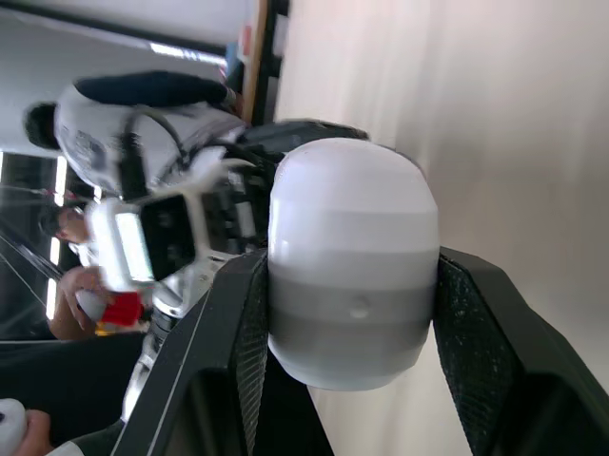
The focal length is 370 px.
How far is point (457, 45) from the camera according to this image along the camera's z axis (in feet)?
0.68

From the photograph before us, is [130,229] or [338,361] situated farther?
[130,229]

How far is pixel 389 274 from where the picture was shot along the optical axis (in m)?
0.08

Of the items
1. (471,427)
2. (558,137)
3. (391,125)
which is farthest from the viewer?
(391,125)

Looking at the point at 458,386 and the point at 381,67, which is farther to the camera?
the point at 381,67

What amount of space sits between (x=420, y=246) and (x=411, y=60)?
8.59 inches

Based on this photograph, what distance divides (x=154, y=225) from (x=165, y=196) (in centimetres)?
1.8

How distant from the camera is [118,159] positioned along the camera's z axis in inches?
7.83

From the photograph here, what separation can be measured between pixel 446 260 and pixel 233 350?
0.05m

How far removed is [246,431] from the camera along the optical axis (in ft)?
0.22

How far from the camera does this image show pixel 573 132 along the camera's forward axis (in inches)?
5.31

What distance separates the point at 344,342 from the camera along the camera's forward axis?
8.3cm

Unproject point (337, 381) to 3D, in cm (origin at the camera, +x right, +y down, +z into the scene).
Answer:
(0.7, 3.6, 8.6)

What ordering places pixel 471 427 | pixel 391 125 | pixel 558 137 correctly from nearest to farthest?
pixel 471 427 < pixel 558 137 < pixel 391 125

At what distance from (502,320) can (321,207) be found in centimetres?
4.0

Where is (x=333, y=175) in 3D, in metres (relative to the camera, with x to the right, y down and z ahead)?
(0.006, -0.012, 0.084)

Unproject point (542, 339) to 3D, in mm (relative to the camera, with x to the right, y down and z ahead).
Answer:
(39, 18, 61)

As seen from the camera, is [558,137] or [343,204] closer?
[343,204]

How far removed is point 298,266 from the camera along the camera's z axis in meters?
0.08

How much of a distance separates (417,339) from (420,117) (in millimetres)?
189

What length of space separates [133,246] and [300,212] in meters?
0.12

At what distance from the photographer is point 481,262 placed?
80mm

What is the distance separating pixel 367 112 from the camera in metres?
0.33
